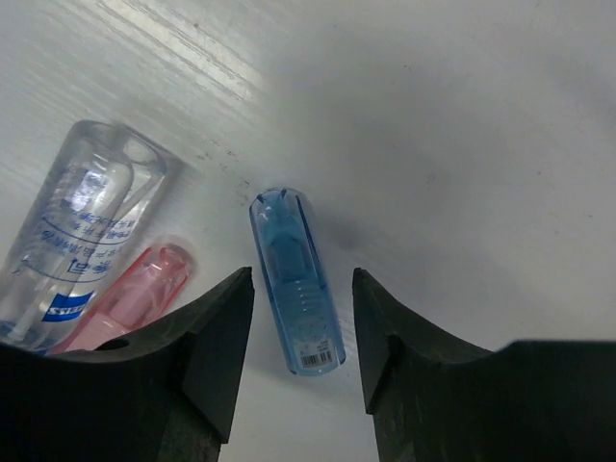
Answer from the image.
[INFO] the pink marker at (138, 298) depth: 15.1 cm
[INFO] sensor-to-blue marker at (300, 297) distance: 15.4 cm
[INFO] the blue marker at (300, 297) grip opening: 2.4 cm
